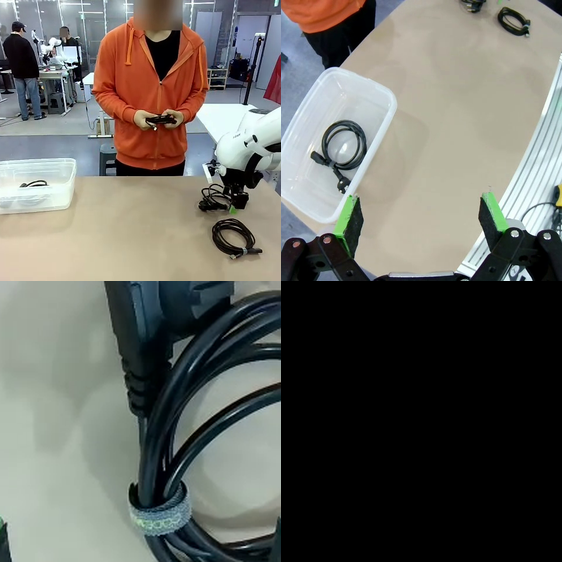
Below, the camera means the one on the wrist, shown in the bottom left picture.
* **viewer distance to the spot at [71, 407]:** 6.7 in.
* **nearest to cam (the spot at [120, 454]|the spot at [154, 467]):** The spot at [154, 467].
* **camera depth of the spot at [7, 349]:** 6.3 in.
